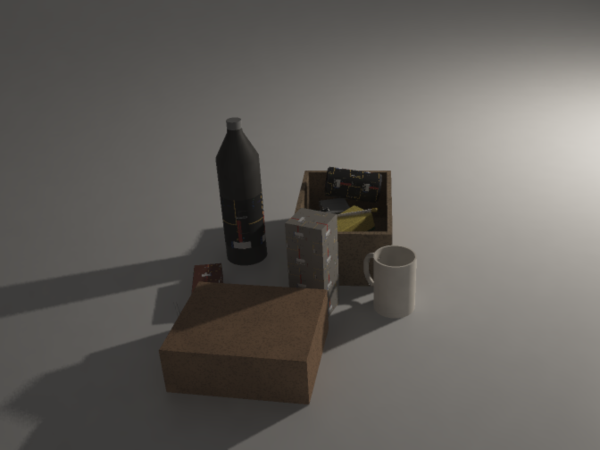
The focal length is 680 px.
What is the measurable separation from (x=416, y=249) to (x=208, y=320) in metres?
0.540

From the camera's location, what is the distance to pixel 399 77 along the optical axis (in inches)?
103.46

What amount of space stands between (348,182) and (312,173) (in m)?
0.123

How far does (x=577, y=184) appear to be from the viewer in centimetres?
173.3

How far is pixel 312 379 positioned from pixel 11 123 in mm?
1699

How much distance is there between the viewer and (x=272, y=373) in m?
1.069

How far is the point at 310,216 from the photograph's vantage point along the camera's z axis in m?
1.233

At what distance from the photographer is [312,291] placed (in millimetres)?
1212

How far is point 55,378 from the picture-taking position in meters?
1.180

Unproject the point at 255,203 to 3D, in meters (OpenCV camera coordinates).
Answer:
(-0.091, -0.045, 1.412)

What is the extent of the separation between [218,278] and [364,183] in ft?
1.260

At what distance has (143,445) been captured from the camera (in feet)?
3.385

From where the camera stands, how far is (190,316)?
1166 millimetres

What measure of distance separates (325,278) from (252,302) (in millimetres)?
142

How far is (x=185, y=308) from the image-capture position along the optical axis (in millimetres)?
1187

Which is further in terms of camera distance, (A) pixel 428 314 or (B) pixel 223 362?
(A) pixel 428 314

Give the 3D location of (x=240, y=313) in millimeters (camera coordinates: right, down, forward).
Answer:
(-100, 150, 1165)

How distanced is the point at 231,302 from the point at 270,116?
1207 mm

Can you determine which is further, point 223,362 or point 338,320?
point 338,320

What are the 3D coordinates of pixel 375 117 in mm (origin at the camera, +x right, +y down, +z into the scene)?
(248, -354, 2243)
